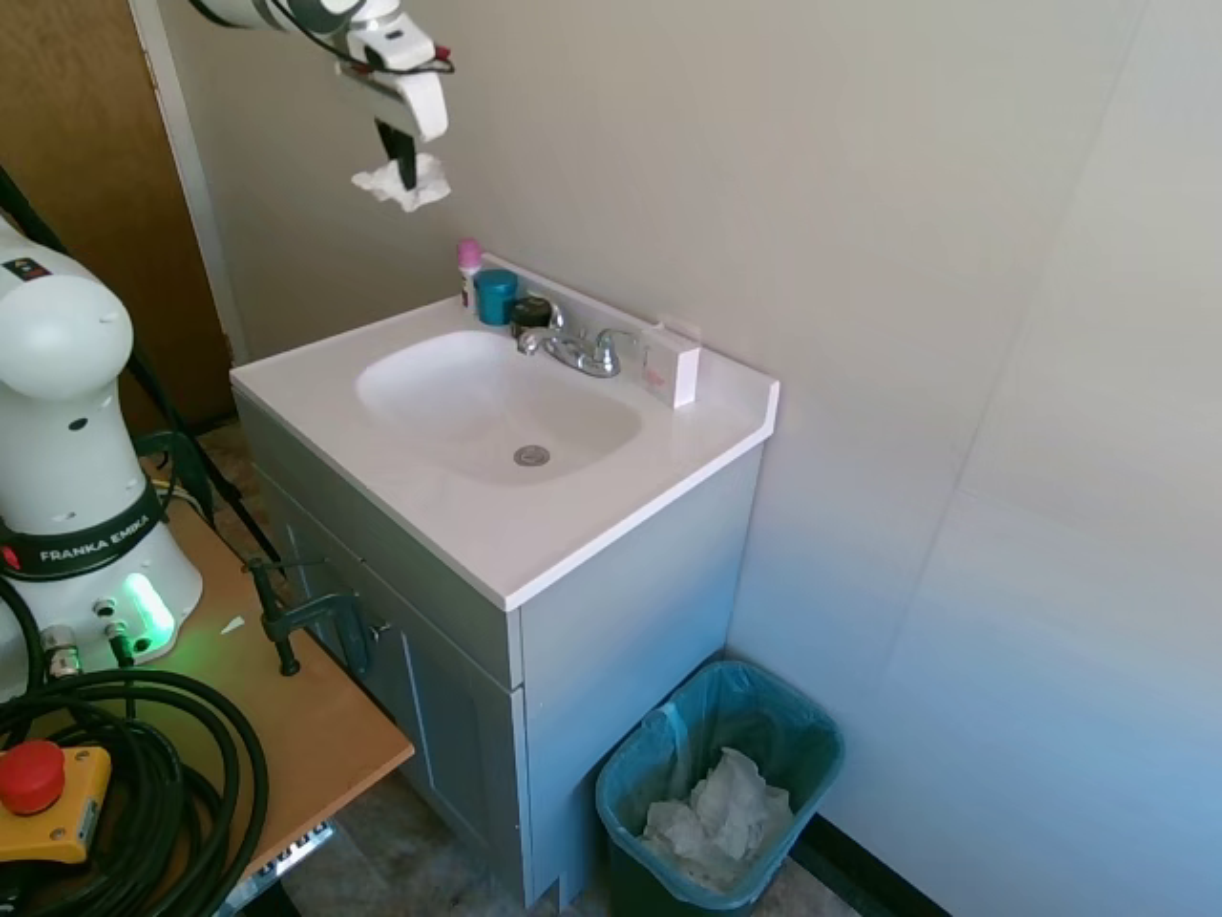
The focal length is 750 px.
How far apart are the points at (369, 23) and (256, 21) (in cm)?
11.7
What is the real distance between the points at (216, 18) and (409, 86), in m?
0.20
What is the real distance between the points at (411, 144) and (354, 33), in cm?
15.2
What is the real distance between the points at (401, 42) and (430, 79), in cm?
4.5
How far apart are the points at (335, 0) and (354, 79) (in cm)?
18.2
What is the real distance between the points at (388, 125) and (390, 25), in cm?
12.7
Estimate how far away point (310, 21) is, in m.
0.75
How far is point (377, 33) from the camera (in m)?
0.83
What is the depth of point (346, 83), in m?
0.95
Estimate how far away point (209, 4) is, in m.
0.77
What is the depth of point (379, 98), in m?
0.91
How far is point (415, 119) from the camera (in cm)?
86.8
